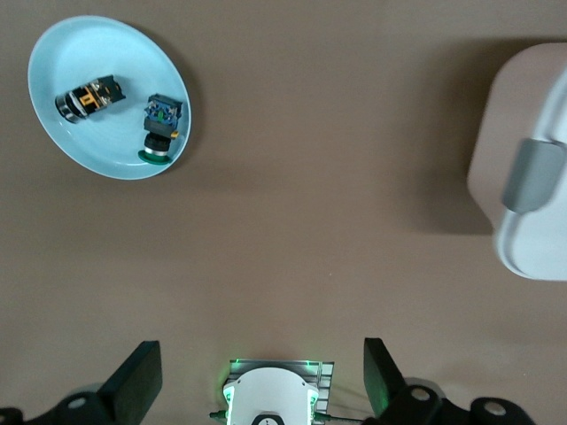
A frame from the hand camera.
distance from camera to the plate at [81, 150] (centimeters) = 43.7
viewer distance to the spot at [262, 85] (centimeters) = 40.3
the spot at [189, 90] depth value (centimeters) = 40.8
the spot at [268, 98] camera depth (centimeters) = 41.1
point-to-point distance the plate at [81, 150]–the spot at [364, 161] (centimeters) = 36.6
